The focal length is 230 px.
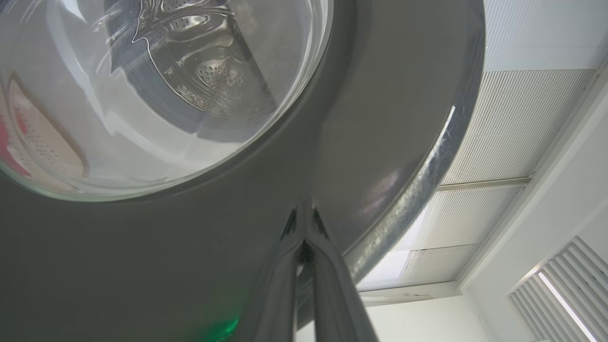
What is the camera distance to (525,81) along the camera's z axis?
4.690ft

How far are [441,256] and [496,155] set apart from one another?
1359 mm

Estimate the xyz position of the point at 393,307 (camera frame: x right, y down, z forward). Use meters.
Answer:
(1.088, 1.540, 2.848)

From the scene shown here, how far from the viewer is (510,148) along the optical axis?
175.6cm

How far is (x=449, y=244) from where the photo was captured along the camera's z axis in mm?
2516

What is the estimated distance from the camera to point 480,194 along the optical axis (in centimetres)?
205.8

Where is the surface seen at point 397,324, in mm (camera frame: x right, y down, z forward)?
(1085, 1667, 2697)

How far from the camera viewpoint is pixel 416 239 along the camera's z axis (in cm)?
242.2

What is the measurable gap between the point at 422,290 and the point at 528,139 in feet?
7.05

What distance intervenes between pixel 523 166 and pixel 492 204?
0.44 metres

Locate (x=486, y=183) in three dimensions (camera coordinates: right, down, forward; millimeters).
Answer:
(1583, -1, 1983)

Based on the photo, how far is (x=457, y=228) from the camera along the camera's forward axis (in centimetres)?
234.6

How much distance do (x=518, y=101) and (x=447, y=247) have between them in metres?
1.65

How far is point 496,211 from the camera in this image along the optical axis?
2.21 meters

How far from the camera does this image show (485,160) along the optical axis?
181.9 cm

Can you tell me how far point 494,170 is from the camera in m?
1.89
